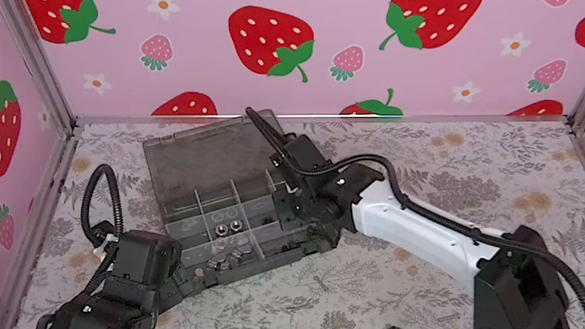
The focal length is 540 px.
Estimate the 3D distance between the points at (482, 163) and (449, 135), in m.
0.10
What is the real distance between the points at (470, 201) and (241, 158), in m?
0.49
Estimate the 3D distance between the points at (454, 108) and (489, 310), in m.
0.79
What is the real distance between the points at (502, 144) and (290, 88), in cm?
48.8
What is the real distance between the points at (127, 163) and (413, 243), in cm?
73.8
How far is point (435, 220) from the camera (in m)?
0.60
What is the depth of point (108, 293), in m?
0.61
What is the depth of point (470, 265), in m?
0.56
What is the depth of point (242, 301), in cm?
95.7
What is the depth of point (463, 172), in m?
1.15
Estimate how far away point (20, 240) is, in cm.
108.3
